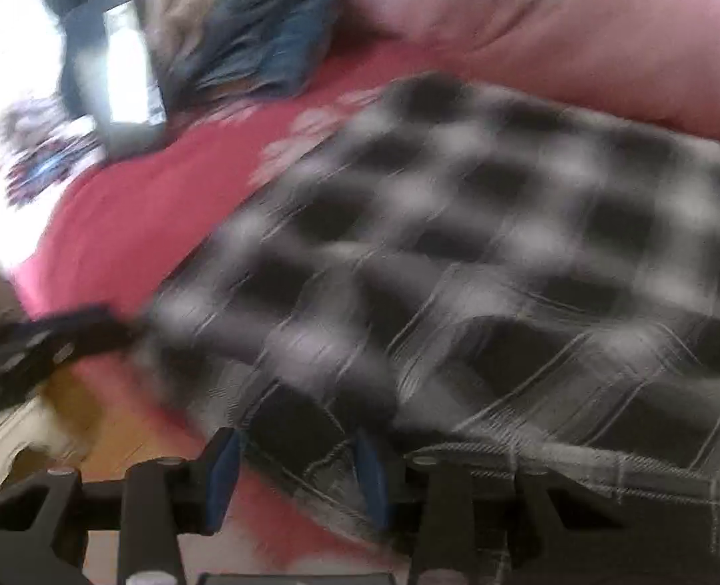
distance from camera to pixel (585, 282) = 0.189 m
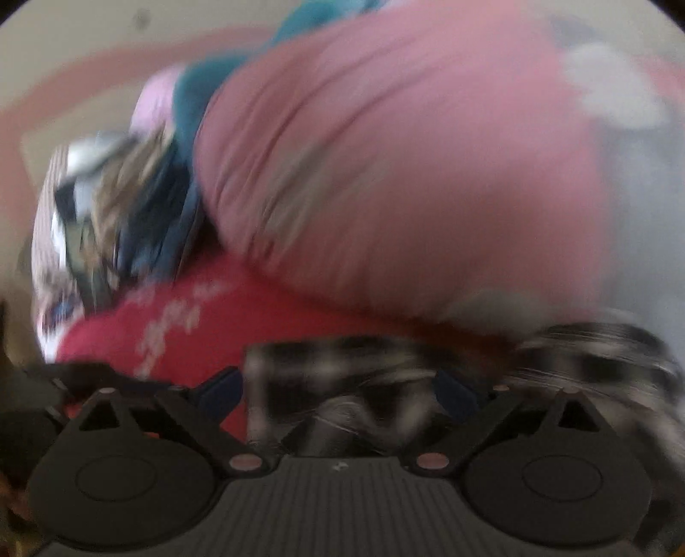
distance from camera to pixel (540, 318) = 0.187 m
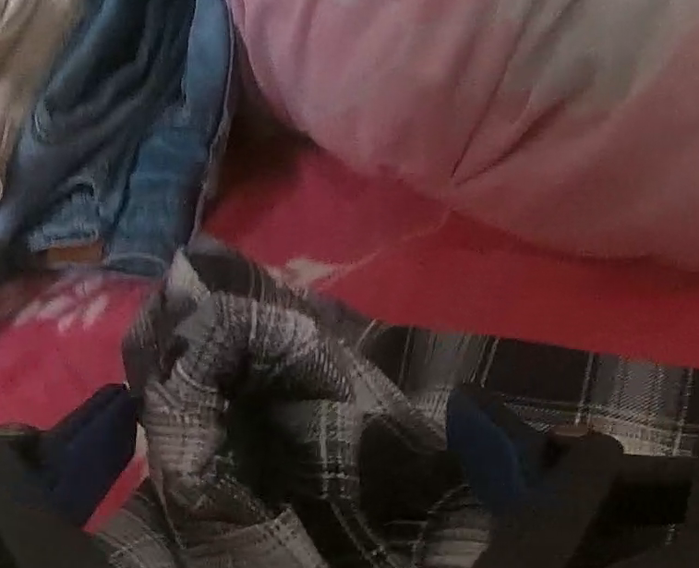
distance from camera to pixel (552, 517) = 0.077 m
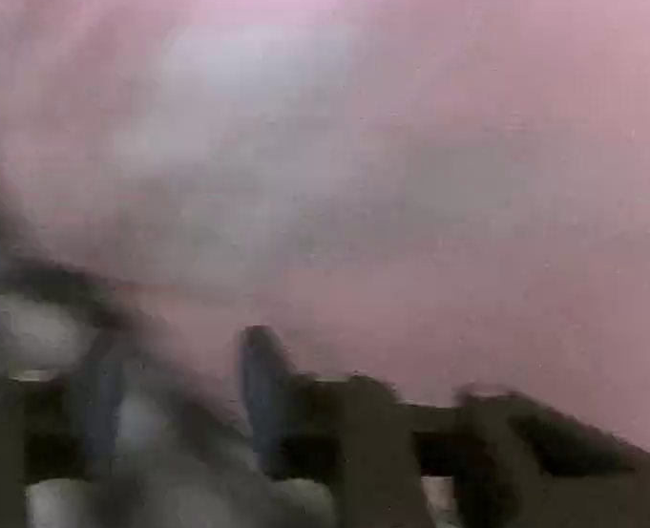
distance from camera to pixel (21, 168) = 0.251 m
